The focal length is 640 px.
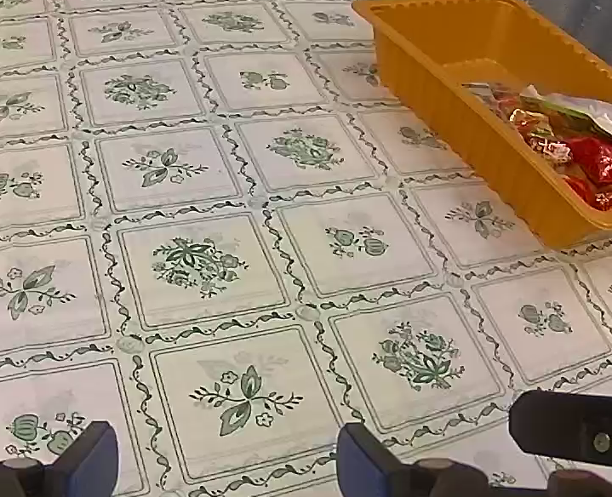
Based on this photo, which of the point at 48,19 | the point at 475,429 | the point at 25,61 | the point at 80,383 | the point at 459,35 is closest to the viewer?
the point at 80,383

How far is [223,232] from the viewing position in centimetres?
38.3

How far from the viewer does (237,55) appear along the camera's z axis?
20.27 inches

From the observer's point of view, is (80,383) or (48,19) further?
(48,19)

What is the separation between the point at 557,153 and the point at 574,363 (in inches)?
7.75

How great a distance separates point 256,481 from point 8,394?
12.9 cm

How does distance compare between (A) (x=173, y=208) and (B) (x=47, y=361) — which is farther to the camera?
(A) (x=173, y=208)

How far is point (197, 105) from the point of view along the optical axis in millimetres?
463

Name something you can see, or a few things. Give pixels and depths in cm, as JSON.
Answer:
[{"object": "tabletop", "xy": [90, 219], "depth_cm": 36.9}]

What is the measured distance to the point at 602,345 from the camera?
1.266 feet

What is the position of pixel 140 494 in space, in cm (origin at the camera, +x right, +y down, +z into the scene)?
(-7.3, 11.2, 26.7)

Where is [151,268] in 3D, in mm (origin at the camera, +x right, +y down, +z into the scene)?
(-87, 11, 354)

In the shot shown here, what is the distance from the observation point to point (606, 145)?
492 millimetres

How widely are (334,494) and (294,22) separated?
432 millimetres

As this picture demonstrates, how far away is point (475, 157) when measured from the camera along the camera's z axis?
18.25 inches

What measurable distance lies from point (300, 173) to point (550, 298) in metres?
0.190

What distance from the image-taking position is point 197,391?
309mm

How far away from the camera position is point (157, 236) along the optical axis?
0.371 meters
